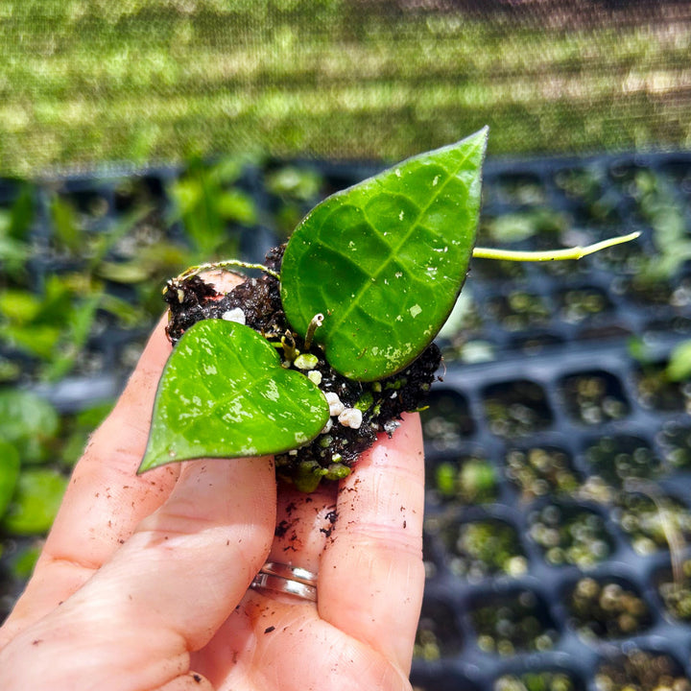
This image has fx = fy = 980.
Let me know whether the plant stem at 553,252 is farther from the camera than 40 cm. Write 1 for yes and 0 for no.

0

From this vantage point, how far off is the spot at pixel 458,466?

29.1 cm.

Is the spot at pixel 66,323 nearer the camera than the green leaf at 387,259 is? Write 1 for yes and 0 for no.

0

The silver ring — depth?

Close to 21.6 cm.

Compared with the spot at pixel 537,478, is the spot at pixel 367,467 closer to the camera? Write 1 for yes and 0 for no.

1

What's the length of the vector from the silver ring at 286,581 to the green leaf at 387,259?

Looks like 7.6 cm.

